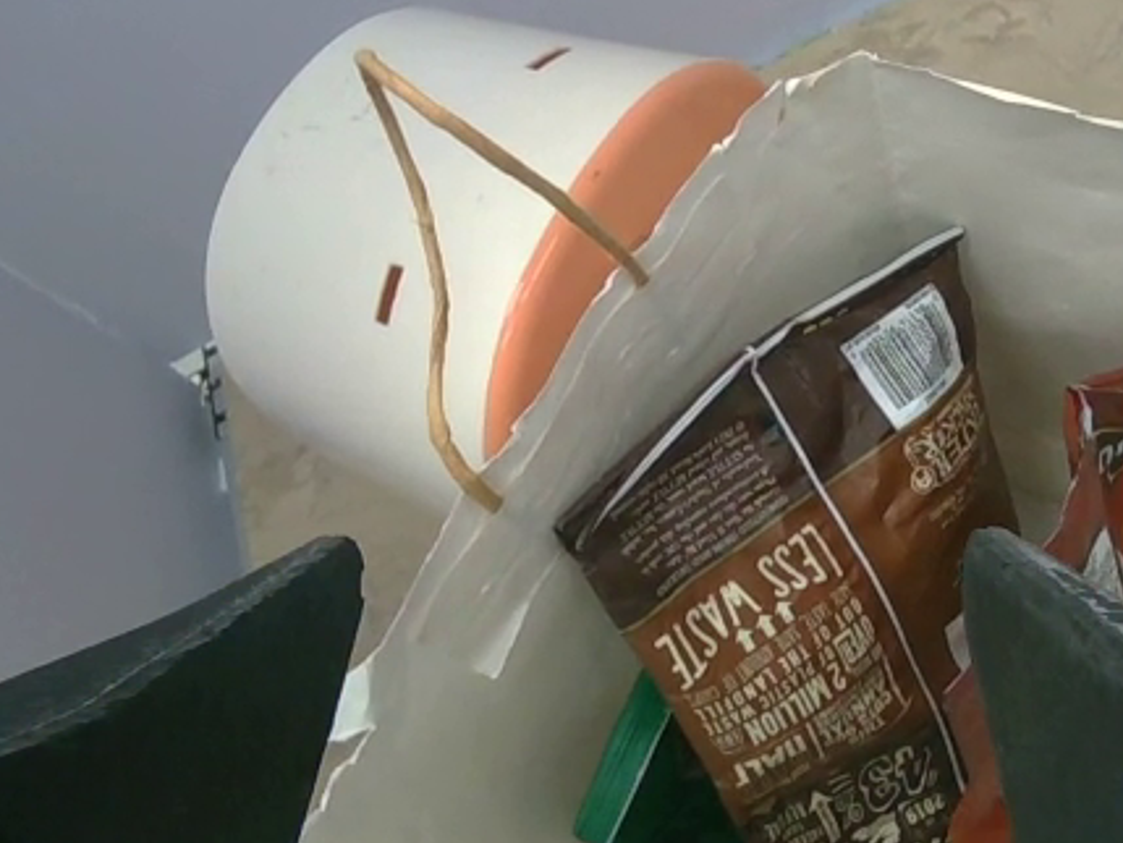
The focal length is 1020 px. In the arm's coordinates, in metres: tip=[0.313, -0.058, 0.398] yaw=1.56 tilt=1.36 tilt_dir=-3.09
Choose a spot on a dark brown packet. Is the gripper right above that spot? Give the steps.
Dark brown packet: at (786, 603)
Spot straight below the gripper: (889, 791)
Gap right in the picture ≈ -0.018 m
Gap up in the picture ≈ 0.047 m
Picture right, in the arm's axes = (cos(yaw), sin(yaw)) = (cos(1.56), sin(1.56)) = (0.011, 1.000)
Picture up, in the arm's axes = (-sin(yaw), cos(yaw)) = (-1.000, 0.011)
Move = gap right × picture right + gap up × picture up = -0.018 × (0.011, 1.000) + 0.047 × (-1.000, 0.011) = (-0.047, -0.017) m
Target = tip + move = (0.313, -0.058) + (-0.047, -0.017) = (0.266, -0.075) m
Distance to move = √((-0.047)² + (-0.017)²) = 0.050 m
Lined up (within 0.02 m)? 0.050 ≥ 0.02, so no
